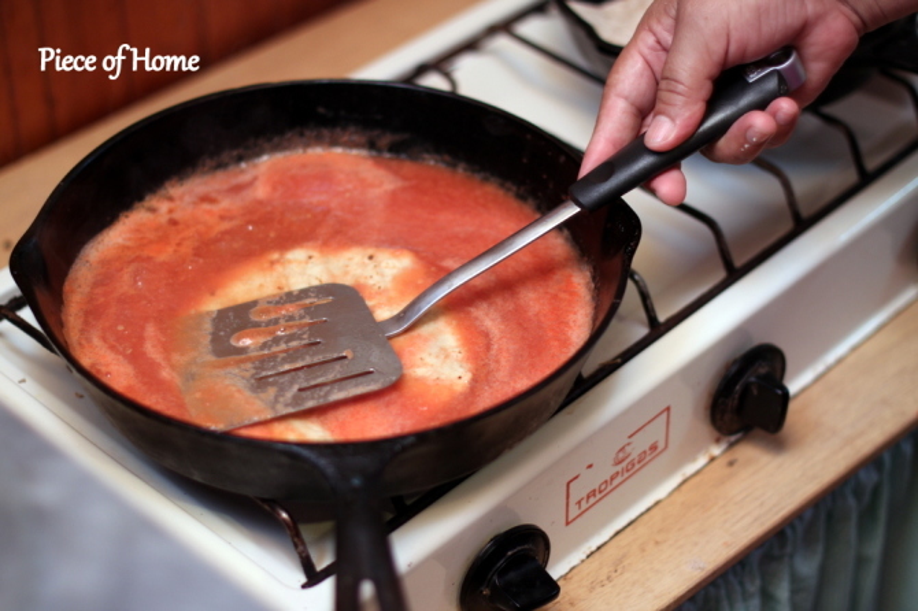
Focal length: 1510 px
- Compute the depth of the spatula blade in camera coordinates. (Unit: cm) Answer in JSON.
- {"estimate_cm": 68.3}
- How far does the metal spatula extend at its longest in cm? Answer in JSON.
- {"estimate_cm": 31.4}
